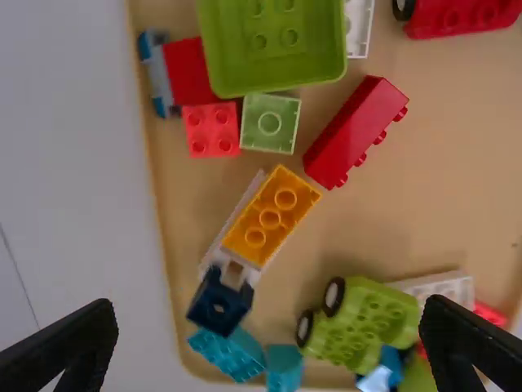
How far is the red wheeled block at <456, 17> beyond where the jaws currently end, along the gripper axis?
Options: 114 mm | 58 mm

114 mm

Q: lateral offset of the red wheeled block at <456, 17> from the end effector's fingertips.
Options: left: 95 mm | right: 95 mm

right: 95 mm

